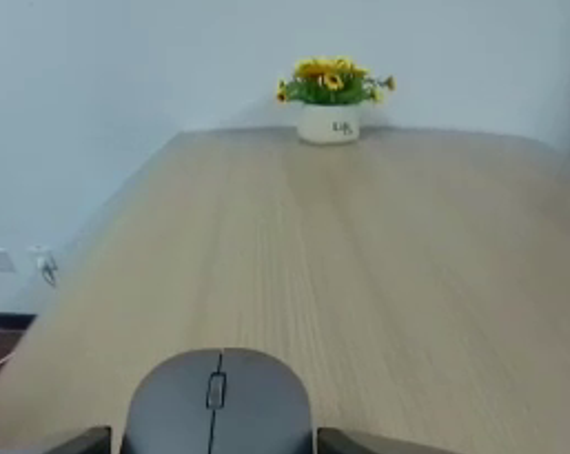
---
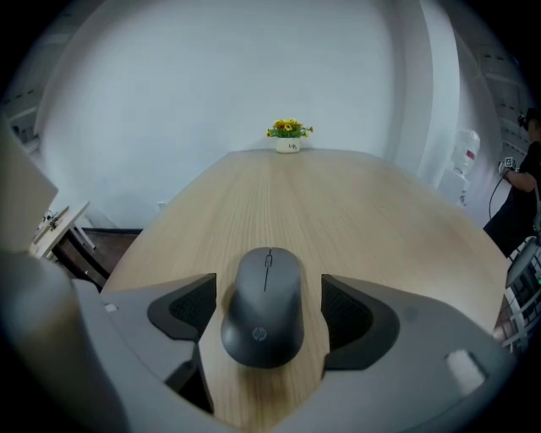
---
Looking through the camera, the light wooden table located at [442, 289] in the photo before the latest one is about 29.8 centimetres away.
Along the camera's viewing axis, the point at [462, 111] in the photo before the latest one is 85.7 centimetres out.
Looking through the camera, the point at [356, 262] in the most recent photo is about 13.0 centimetres away.
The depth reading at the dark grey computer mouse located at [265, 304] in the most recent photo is 7.9 centimetres.
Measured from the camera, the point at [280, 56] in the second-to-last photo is 77.5 centimetres away.
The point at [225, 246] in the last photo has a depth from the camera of 15.8 centimetres.
